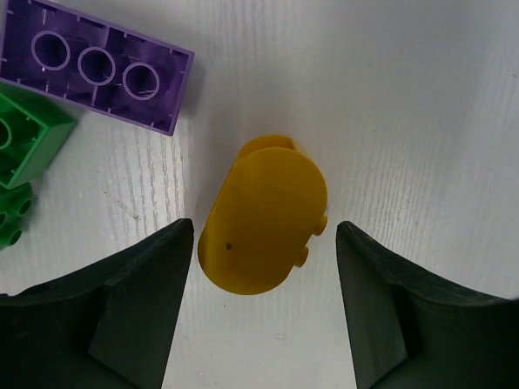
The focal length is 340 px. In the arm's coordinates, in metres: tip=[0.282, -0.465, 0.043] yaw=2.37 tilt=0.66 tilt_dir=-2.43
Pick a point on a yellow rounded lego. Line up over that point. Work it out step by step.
Yellow rounded lego: at (262, 218)
Going straight down, the gripper lands at: (262, 224)
Error right in the image ≈ -0.001 m
Error up in the image ≈ 0.009 m
Image right, in the arm's axes = (cos(yaw), sin(yaw)) = (cos(2.37), sin(2.37)) = (-0.717, 0.697)
Image up, in the arm's axes = (-sin(yaw), cos(yaw)) = (-0.697, -0.717)
Move = error right × image right + error up × image up = -0.001 × (-0.717, 0.697) + 0.009 × (-0.697, -0.717) = (-0.006, -0.007) m
Target = tip + move = (0.282, -0.465) + (-0.006, -0.007) = (0.276, -0.472) m
Distance to move = √((-0.006)² + (-0.007)²) = 0.009 m
Lined up before moving (within 0.02 m)? 0.009 < 0.02, so yes
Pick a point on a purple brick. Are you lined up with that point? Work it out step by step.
Purple brick: at (97, 63)
Going straight down, the gripper lands at: (262, 224)
Error right in the image ≈ -0.061 m
Error up in the image ≈ 0.067 m
Image right, in the arm's axes = (cos(yaw), sin(yaw)) = (cos(2.37), sin(2.37)) = (-0.717, 0.697)
Image up, in the arm's axes = (-sin(yaw), cos(yaw)) = (-0.697, -0.717)
Move = error right × image right + error up × image up = -0.061 × (-0.717, 0.697) + 0.067 × (-0.697, -0.717) = (-0.003, -0.091) m
Target = tip + move = (0.282, -0.465) + (-0.003, -0.091) = (0.279, -0.556) m
Distance to move = √((-0.003)² + (-0.091)²) = 0.091 m
Lined up (within 0.02 m)? 0.091 ≥ 0.02, so no
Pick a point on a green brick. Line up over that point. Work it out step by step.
Green brick: at (23, 141)
Going straight down, the gripper lands at: (262, 224)
Error right in the image ≈ -0.093 m
Error up in the image ≈ 0.038 m
Image right, in the arm's axes = (cos(yaw), sin(yaw)) = (cos(2.37), sin(2.37)) = (-0.717, 0.697)
Image up, in the arm's axes = (-sin(yaw), cos(yaw)) = (-0.697, -0.717)
Move = error right × image right + error up × image up = -0.093 × (-0.717, 0.697) + 0.038 × (-0.697, -0.717) = (0.040, -0.092) m
Target = tip + move = (0.282, -0.465) + (0.040, -0.092) = (0.322, -0.557) m
Distance to move = √(0.040² + (-0.092)²) = 0.100 m
Lined up before moving (within 0.02 m)? 0.100 ≥ 0.02, so no
